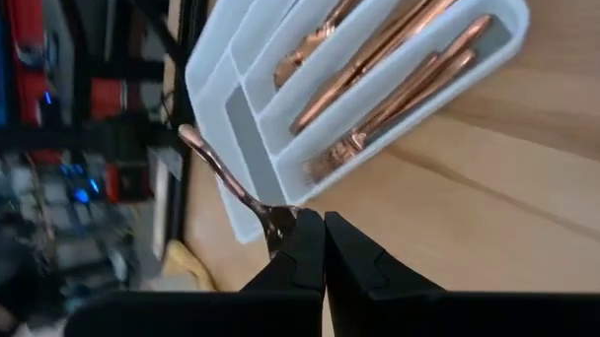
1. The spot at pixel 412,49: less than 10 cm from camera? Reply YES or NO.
NO
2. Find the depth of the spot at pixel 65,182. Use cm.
462.8 cm
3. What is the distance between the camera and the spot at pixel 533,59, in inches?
8.6 in
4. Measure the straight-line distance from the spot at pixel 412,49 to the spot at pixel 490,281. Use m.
0.193 m
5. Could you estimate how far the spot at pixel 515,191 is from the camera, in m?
0.232 m
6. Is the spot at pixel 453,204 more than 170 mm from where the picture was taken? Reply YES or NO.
YES
